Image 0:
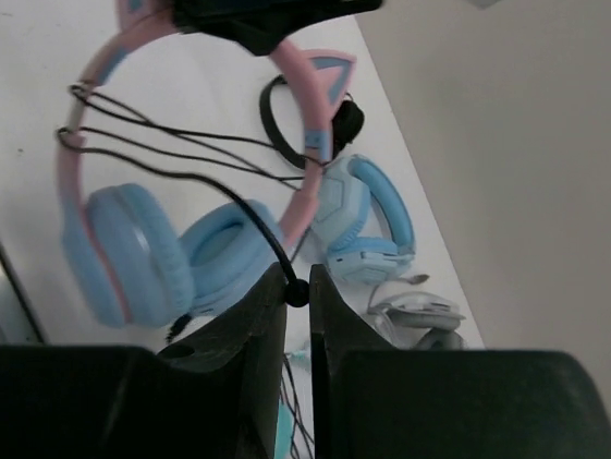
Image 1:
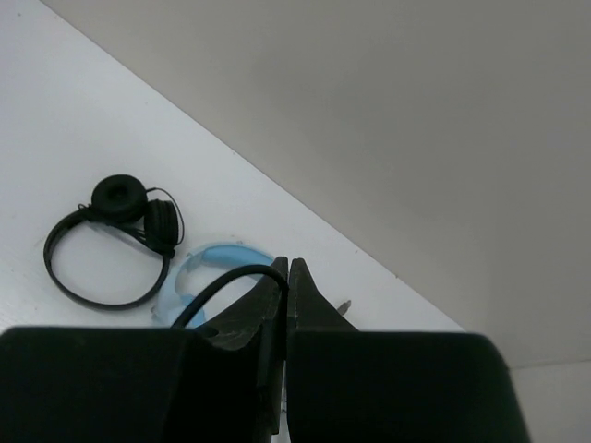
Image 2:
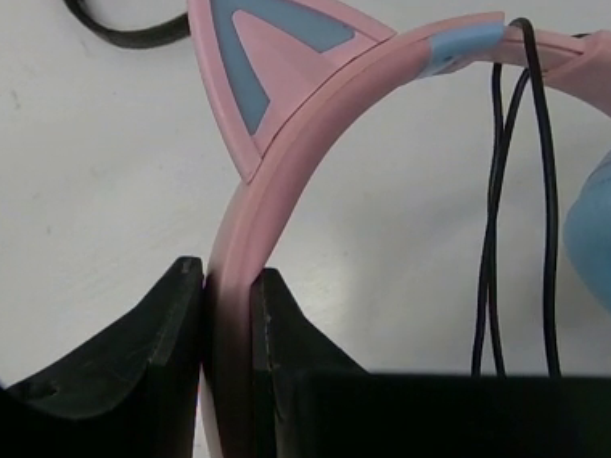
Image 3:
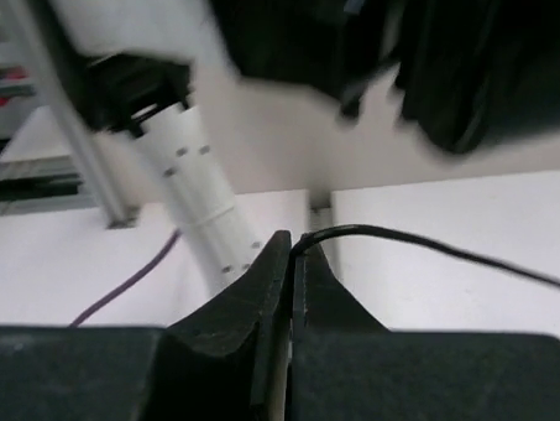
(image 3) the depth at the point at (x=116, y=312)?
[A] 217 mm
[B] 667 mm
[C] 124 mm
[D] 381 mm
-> B
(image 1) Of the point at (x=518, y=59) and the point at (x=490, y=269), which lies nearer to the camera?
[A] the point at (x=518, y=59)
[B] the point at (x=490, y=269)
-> A
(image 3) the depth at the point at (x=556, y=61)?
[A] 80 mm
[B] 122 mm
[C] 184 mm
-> B
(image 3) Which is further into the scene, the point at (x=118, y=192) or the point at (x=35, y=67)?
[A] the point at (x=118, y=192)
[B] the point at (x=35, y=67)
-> A
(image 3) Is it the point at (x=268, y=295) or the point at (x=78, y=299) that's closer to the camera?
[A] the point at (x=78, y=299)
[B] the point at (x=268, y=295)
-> B
